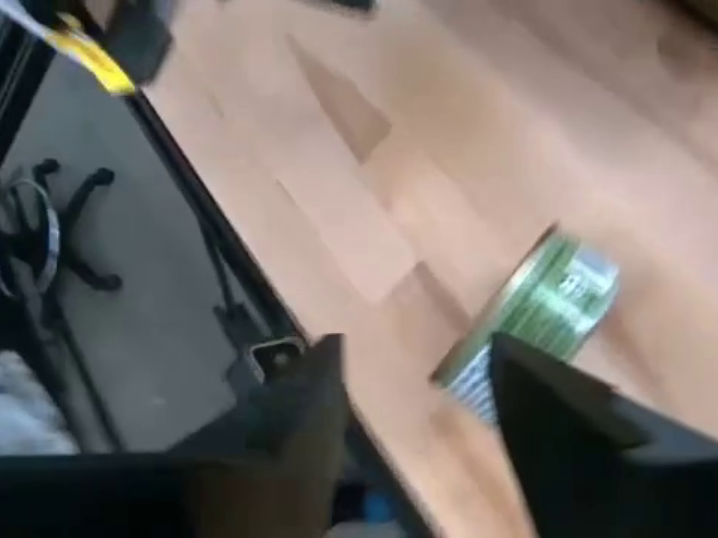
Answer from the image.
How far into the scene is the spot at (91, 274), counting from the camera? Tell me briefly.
Maybe 1833 mm.
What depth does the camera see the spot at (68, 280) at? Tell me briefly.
Somewhere near 1972 mm.
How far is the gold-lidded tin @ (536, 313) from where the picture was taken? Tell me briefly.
171 mm.
